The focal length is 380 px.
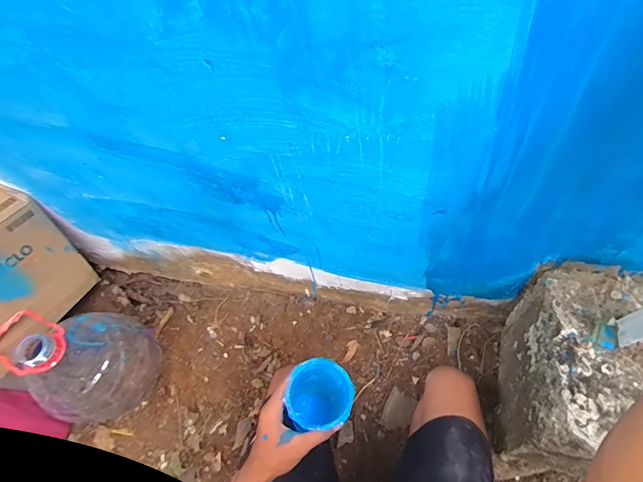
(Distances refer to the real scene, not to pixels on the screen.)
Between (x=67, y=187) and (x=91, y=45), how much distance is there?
1.403 ft

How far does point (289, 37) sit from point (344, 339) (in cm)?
72.1

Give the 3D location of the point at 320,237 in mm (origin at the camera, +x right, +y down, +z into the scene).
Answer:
(1, -6, 722)

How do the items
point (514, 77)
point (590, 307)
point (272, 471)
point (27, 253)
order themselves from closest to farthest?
point (514, 77), point (272, 471), point (590, 307), point (27, 253)

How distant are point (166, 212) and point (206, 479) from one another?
24.30 inches

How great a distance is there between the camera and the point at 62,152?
68.3 centimetres

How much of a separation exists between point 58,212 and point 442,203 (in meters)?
0.85

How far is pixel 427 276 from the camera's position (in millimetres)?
761

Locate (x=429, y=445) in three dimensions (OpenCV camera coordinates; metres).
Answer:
(0.185, 0.348, 0.632)

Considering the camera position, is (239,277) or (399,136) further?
(239,277)

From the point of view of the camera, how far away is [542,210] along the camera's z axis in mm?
498

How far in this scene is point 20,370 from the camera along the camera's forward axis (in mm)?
815

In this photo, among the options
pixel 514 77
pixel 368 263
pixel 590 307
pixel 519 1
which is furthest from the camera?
pixel 368 263

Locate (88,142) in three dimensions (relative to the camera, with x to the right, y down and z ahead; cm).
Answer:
(-35.4, -15.3, 63.3)

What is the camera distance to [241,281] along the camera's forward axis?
101.9cm

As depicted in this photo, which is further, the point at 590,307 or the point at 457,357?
the point at 457,357

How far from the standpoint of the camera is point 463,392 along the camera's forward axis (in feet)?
2.18

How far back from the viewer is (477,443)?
615mm

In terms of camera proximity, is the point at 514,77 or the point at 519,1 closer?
the point at 519,1

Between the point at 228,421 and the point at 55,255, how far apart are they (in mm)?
541

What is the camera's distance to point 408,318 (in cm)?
92.2

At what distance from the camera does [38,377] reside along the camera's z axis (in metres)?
0.85

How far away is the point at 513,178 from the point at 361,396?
61.7 centimetres
